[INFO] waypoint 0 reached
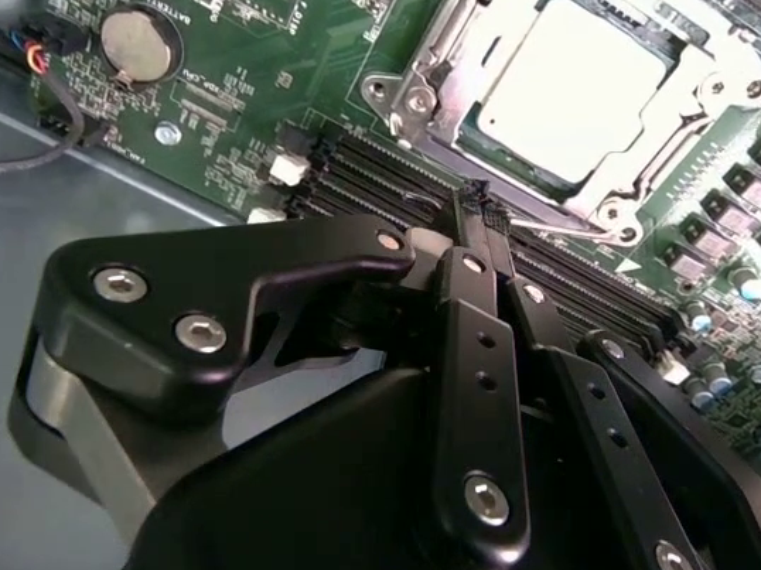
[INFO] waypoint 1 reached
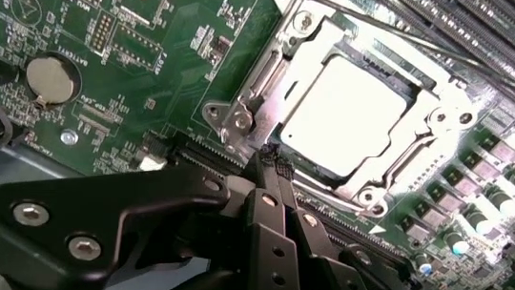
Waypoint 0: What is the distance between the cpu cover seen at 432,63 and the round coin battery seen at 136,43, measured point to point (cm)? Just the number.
8.5
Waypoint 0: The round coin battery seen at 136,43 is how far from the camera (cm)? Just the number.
15.9
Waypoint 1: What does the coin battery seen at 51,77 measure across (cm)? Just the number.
2.2
